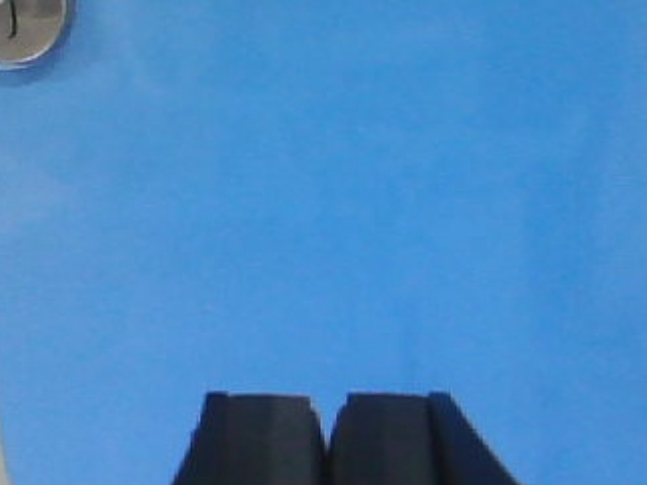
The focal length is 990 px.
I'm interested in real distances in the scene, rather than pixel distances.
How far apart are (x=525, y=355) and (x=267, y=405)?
12.68 inches

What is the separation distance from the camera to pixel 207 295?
0.426 m

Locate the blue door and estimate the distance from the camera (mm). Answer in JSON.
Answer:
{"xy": [547, 117], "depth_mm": 378}

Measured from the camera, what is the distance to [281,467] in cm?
10.0

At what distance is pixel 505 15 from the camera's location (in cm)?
36.5

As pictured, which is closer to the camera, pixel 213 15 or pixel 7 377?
pixel 213 15

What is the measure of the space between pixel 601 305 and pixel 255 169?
152mm

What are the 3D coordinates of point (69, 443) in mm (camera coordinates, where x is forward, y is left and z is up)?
(466, 119, -94)

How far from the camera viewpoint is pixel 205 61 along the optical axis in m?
0.386

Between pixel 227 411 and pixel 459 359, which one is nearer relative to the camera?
pixel 227 411

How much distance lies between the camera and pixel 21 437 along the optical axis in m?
0.469

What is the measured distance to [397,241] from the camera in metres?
0.405

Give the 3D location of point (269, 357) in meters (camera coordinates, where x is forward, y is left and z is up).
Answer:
(0.434, 0.024, -0.050)

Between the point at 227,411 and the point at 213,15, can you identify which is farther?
the point at 213,15

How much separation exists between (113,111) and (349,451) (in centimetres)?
31.7

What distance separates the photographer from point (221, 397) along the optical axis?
4.44 inches

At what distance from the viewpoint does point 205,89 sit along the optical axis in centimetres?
39.1

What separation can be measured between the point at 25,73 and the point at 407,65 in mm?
154
